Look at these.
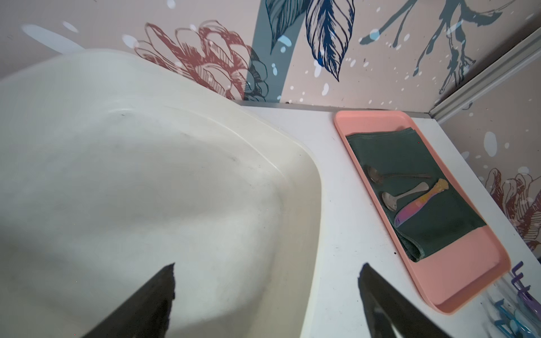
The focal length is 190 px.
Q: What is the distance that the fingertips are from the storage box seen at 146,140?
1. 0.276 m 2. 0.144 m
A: 1
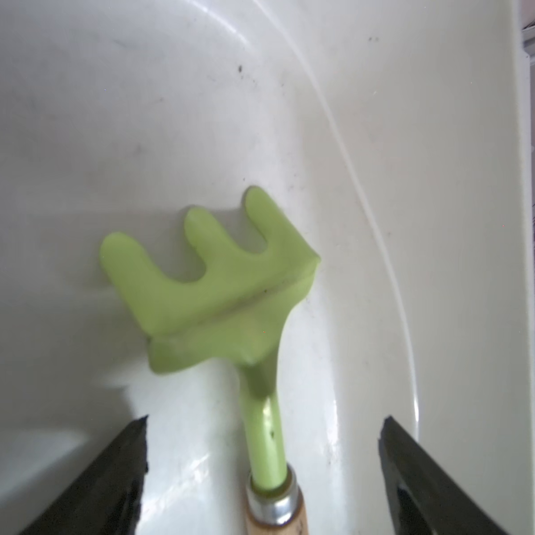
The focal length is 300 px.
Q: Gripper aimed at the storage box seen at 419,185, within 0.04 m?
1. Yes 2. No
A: 2
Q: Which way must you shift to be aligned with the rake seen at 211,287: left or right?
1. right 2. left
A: 2
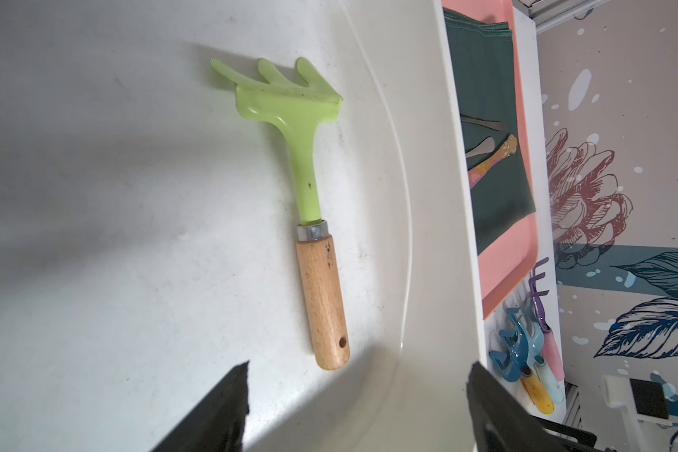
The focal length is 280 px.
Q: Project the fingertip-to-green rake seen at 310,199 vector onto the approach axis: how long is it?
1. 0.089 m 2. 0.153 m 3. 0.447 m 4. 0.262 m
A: 1
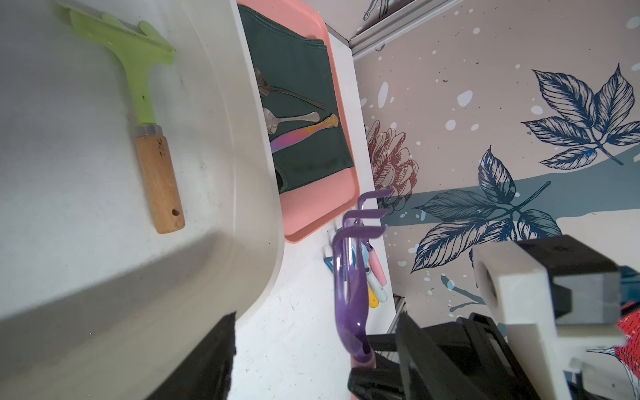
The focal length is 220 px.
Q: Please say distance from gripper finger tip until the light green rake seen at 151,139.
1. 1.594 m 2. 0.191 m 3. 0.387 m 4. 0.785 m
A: 2
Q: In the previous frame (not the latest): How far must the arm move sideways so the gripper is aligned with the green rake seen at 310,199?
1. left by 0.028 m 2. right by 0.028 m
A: 1
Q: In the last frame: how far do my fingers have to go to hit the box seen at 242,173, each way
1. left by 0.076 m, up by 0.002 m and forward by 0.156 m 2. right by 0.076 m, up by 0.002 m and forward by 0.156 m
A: 1
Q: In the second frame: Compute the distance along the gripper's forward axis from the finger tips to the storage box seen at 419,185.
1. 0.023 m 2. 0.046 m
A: 2
